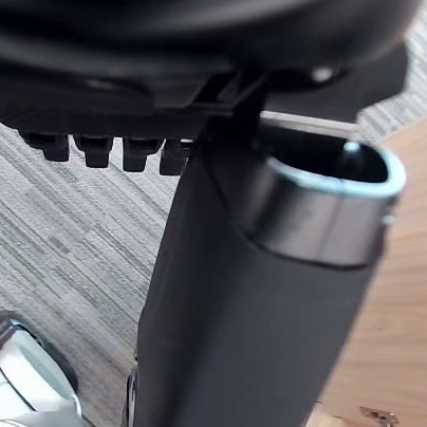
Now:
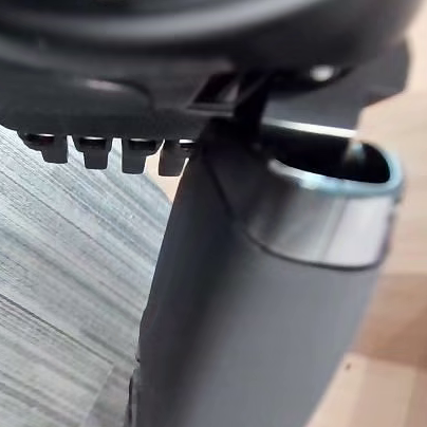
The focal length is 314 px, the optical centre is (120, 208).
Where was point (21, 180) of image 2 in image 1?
[111, 293]
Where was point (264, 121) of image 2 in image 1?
on the gripper
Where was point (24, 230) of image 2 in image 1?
[109, 346]
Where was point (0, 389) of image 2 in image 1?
out of view
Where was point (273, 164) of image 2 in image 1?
on the gripper
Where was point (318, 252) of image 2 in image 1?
moved
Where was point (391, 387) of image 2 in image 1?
out of view
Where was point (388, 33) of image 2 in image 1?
on the gripper
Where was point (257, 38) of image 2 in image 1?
on the gripper
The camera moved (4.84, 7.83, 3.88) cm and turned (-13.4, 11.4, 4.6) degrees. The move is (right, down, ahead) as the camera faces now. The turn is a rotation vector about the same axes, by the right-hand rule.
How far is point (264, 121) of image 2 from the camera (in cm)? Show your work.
Same point in image 1: it moves with the camera, so can't triangulate
Depth by eye: about 5.0 cm
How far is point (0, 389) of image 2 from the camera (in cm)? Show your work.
Same point in image 1: out of view, so can't triangulate
Depth by eye: about 52.6 cm
